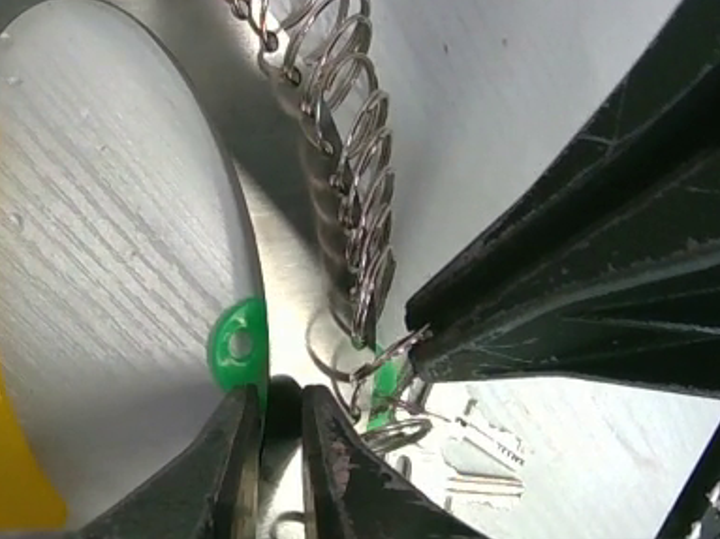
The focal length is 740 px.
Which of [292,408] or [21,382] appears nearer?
[21,382]

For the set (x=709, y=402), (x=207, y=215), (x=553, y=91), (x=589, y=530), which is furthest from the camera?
(x=709, y=402)

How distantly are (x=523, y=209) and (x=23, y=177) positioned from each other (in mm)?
88

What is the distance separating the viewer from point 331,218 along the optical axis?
6.27 inches

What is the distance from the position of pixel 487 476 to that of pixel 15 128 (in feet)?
0.46

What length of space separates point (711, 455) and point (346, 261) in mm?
175

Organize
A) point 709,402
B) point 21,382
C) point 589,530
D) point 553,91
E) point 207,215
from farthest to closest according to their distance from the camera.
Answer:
point 709,402, point 589,530, point 553,91, point 207,215, point 21,382

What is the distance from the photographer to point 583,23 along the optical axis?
20.9cm

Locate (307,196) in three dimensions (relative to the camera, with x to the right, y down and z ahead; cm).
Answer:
(-1.1, -1.5, 15.5)

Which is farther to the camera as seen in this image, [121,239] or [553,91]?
[553,91]

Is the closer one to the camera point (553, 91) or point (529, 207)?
point (529, 207)

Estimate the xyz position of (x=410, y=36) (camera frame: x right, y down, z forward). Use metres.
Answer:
(0.011, -0.053, 0.171)

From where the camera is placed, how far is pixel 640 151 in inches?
4.73

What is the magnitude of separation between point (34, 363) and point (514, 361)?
0.09m

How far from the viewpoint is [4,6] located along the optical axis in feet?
0.39

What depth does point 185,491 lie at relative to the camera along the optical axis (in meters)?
0.09

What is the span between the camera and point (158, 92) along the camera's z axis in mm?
135

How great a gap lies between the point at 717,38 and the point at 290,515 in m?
0.12

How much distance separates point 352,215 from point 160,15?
57 mm

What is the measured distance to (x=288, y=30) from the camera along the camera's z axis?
0.15m

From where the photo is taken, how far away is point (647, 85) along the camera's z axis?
120mm

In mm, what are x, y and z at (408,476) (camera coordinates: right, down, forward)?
(11, 50, 177)

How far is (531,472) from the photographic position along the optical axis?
205mm
